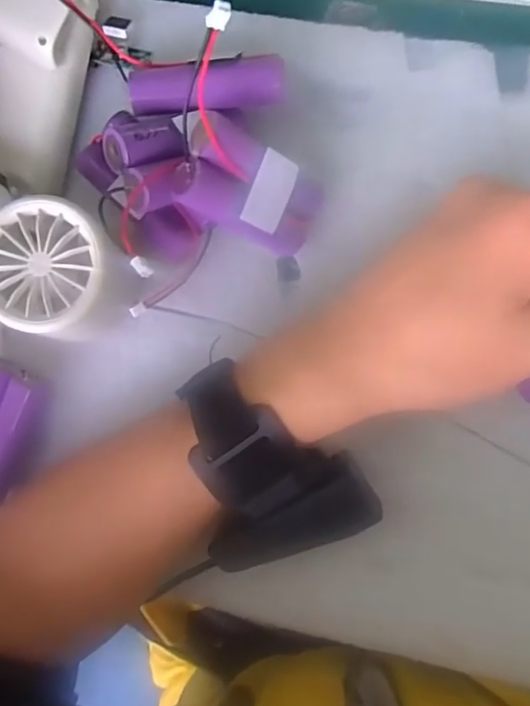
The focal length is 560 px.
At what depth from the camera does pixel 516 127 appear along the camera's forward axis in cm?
26.1

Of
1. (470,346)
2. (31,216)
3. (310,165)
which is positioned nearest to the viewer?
(470,346)

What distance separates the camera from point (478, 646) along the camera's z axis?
265 millimetres

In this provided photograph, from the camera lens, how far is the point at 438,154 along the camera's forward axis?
26.7 cm

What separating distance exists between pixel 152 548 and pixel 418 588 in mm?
133

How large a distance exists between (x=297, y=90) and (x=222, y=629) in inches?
13.80

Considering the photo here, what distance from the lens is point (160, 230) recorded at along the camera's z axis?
0.26 metres

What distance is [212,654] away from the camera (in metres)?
0.39

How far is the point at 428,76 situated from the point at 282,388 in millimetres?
169

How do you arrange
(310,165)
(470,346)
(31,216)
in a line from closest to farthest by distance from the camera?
1. (470,346)
2. (31,216)
3. (310,165)

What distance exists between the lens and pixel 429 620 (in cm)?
26.5

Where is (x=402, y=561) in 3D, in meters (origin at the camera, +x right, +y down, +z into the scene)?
(0.063, 0.099, 0.268)

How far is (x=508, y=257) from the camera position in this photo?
17.9 centimetres

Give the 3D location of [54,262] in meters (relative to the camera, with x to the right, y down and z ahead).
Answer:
(-0.084, -0.035, 0.215)

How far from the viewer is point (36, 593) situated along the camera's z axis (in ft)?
0.67

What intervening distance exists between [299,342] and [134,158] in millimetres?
100

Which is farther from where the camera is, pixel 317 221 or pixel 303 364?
pixel 317 221

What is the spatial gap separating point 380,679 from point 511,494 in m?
0.11

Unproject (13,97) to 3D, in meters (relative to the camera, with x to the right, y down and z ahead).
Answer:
(-0.121, -0.121, 0.257)

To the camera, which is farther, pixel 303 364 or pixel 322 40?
pixel 322 40

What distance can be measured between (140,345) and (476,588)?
198 mm

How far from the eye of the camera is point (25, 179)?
0.26 metres

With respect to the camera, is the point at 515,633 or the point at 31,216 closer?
the point at 31,216
